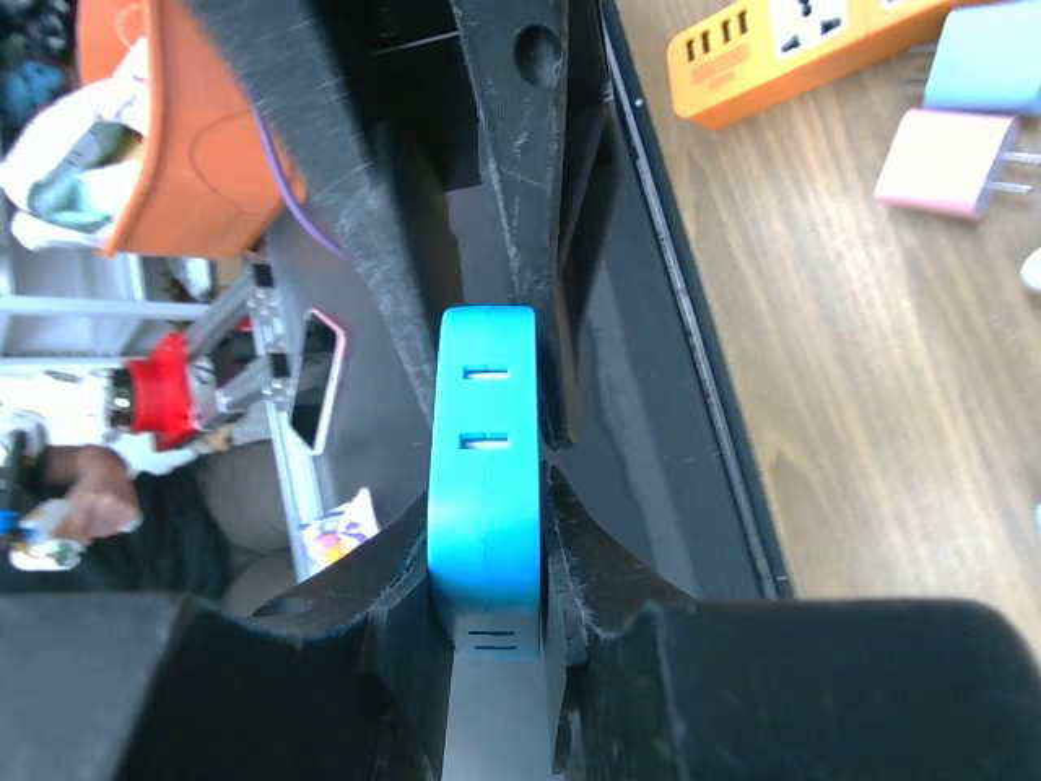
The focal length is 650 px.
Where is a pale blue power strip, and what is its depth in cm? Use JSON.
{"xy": [482, 500], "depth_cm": 9.6}
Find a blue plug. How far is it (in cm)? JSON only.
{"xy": [988, 49], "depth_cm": 26.7}
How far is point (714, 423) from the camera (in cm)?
39.2
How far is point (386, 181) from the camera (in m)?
0.127
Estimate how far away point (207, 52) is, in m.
0.593
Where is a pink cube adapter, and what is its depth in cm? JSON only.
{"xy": [949, 155], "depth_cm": 27.7}
